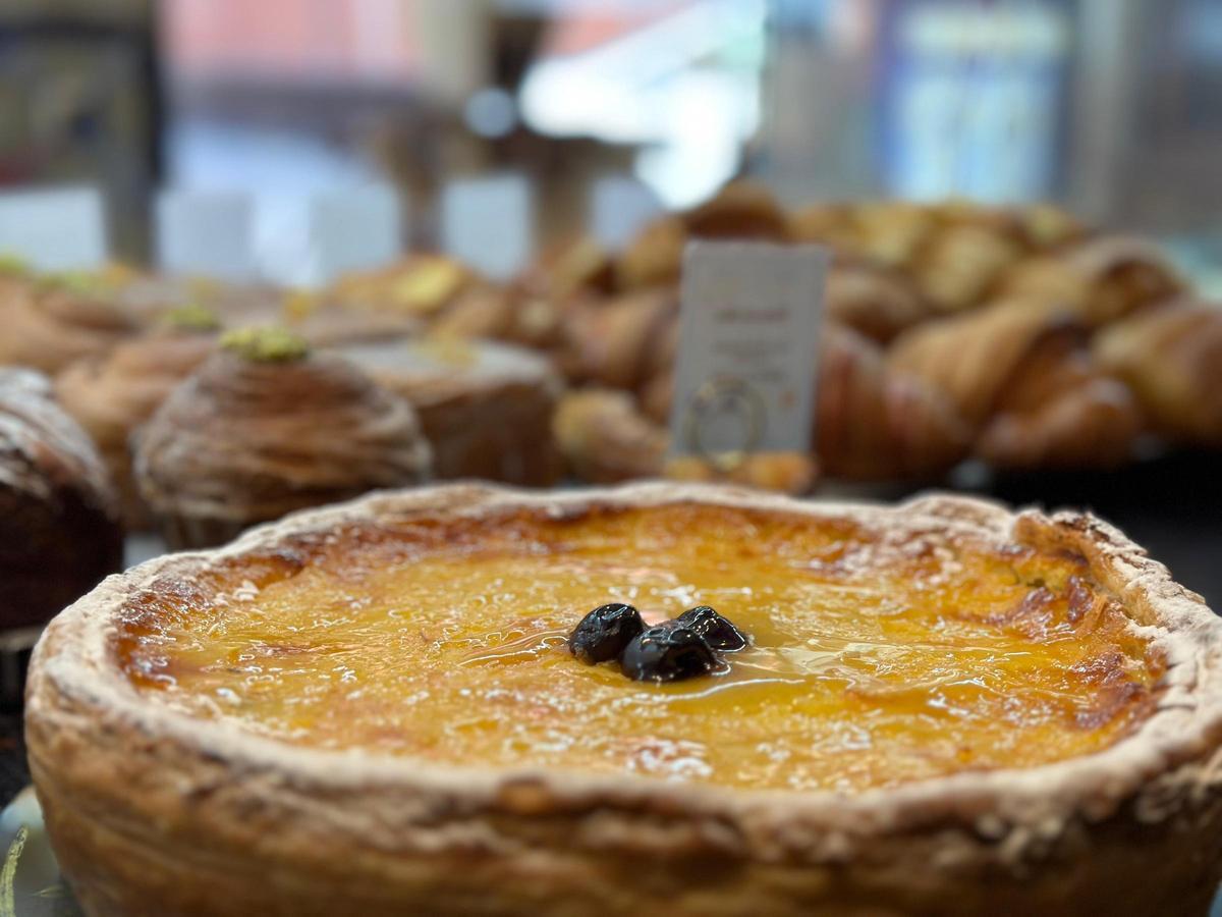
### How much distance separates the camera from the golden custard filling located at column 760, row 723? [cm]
40.5cm.

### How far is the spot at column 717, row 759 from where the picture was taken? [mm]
Roughly 392mm.

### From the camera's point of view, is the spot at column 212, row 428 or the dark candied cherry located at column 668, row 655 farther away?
Farther: the spot at column 212, row 428

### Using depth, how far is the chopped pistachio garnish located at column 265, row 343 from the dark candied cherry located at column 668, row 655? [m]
The distance is about 0.215m.

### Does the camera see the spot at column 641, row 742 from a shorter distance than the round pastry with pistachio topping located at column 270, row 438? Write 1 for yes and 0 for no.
1

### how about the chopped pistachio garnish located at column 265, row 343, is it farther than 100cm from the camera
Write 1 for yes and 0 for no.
0

